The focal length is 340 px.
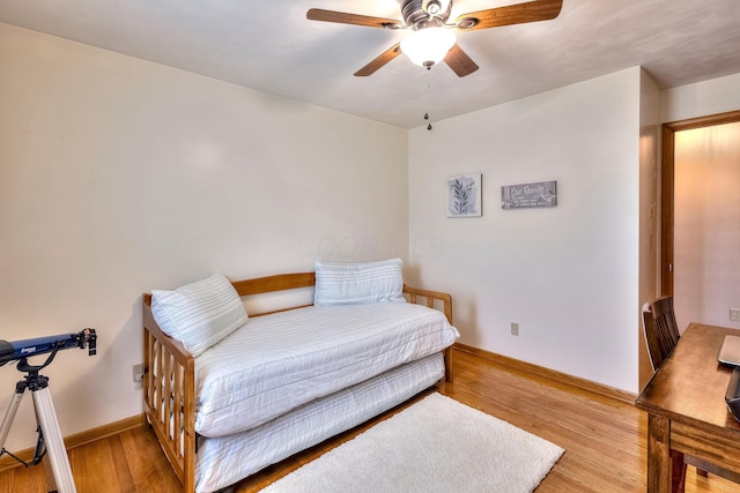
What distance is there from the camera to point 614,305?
251 cm

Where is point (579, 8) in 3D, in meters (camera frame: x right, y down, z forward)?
(1.02, -1.16, 1.66)

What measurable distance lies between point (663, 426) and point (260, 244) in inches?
98.5

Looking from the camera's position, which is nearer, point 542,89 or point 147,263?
point 147,263

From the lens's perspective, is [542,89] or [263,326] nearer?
[263,326]

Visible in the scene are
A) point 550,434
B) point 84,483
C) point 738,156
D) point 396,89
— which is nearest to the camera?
point 84,483

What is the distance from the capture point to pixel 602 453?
74.7 inches

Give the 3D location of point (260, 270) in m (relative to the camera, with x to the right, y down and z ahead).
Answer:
(-0.87, 0.19, 2.73)

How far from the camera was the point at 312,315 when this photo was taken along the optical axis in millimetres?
2564

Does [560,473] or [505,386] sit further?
[505,386]

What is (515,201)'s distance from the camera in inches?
118

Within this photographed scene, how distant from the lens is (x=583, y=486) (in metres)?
1.66

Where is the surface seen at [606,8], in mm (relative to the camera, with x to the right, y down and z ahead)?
(1151, -1160, 1668)

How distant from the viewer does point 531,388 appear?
267 cm

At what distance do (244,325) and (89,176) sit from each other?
1277 millimetres

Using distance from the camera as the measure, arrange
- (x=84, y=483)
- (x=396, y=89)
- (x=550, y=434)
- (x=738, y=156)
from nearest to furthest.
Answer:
1. (x=84, y=483)
2. (x=550, y=434)
3. (x=396, y=89)
4. (x=738, y=156)

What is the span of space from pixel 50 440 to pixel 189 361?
564mm

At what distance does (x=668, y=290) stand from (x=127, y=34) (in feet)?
14.1

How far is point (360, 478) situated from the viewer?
1712 mm

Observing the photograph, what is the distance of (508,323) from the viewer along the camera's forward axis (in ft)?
10.2

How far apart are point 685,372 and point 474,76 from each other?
2105 mm

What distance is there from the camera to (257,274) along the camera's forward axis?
2705 millimetres

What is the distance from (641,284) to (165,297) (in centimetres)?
307
